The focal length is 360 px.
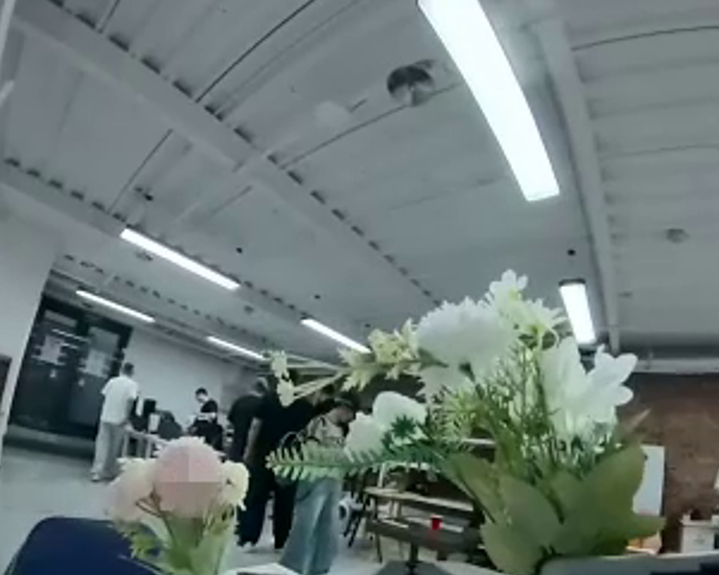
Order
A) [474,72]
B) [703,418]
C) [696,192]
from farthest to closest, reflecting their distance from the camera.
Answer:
[703,418] > [696,192] > [474,72]

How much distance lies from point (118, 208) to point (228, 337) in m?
2.427

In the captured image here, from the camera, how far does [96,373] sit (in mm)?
4661

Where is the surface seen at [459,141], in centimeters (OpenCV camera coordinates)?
(59.3, -92.2, 221.2)

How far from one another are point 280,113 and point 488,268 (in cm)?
217.2

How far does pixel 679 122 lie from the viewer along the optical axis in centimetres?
151.2

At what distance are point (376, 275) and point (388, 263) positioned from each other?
0.172m

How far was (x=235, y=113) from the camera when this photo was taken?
233.4 cm

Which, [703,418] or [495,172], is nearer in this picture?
[495,172]

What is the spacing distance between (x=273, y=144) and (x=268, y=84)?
0.352 m

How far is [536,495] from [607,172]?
247.7cm

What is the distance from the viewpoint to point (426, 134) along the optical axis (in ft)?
7.311

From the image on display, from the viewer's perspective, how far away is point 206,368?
5407mm

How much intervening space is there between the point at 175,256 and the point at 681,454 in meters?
5.714

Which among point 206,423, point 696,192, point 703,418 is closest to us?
point 696,192

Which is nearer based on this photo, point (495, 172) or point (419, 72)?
point (419, 72)

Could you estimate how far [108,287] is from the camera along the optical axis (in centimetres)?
466.8

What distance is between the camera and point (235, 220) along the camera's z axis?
338.4cm

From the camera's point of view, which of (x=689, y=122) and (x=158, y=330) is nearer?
(x=689, y=122)

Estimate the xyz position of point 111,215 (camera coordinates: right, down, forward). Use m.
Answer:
(-2.569, -0.850, 3.563)

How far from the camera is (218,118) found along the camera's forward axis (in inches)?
93.70

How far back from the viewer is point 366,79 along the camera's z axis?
1.972 metres

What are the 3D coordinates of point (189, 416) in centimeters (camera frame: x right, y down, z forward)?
(-259.1, 180.6, 498.6)
